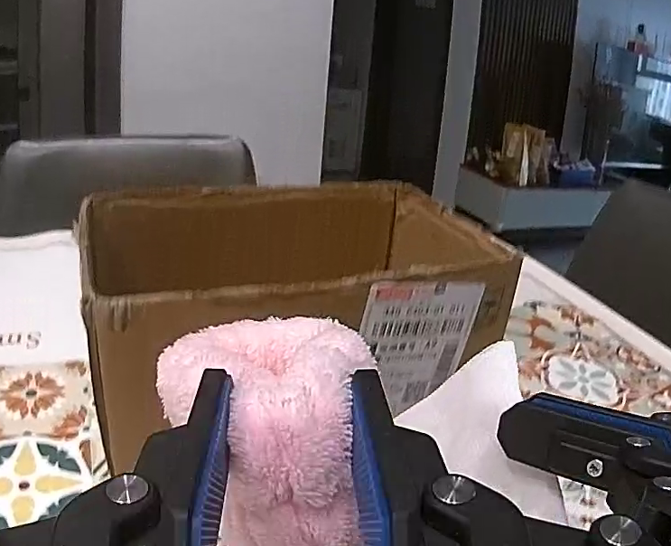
**Question:** What depth would a depth sensor at the camera report for point [495, 93] (centimetres)? Roughly is fine. Format: JSON
**Answer:** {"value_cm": 261}

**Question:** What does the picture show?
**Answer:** A gripper is holding a pink fluffy cloth in front of an open cardboard box on a patterned table.

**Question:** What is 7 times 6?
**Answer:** Seven times six is 42.

**Question:** Which one is closer to the lens, point [654, 499] or point [545, 453], in this image? Format: JSON
**Answer:** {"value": "point [654, 499]"}

**Question:** What's the front-to-back distance from point [373, 472] to point [468, 103], relative to the camera (centimetres)? Roughly is fine. Format: JSON
**Answer:** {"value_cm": 253}

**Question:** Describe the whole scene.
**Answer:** A gripper with black and blue jaws holds a pink fluffy cloth in front of an open cardboard box on a table with a colorful tile-like pattern. Part of another gripper is visible at the right, near a piece of white material. Behind the table are dark chairs, a white wall, and a low cabinet with various items on it.

**Question:** Check whether the pink fluffy cloth seen at [274, 434] lies at a greater depth than point [259, 92]. Format: JSON
**Answer:** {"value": false}

